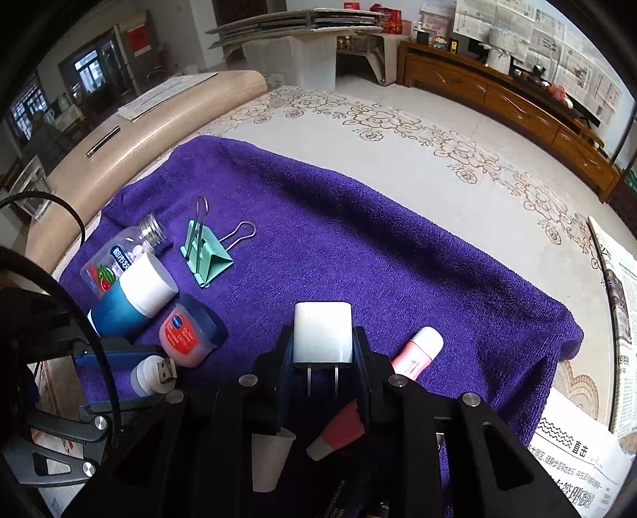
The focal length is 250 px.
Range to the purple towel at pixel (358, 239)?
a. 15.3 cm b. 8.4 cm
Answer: a. 15.3 cm
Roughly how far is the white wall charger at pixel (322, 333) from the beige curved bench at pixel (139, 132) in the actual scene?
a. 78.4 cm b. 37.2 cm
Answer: b. 37.2 cm
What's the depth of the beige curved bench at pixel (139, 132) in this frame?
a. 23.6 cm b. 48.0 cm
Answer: a. 23.6 cm
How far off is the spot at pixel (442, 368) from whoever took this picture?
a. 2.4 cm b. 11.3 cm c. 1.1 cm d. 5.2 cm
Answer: b. 11.3 cm
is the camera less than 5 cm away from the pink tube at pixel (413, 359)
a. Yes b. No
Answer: b. No
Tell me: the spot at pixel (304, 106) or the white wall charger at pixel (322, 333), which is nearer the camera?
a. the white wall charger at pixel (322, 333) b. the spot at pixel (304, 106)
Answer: a. the white wall charger at pixel (322, 333)
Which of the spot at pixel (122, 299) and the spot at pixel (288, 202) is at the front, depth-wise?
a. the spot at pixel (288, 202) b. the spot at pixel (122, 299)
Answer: b. the spot at pixel (122, 299)
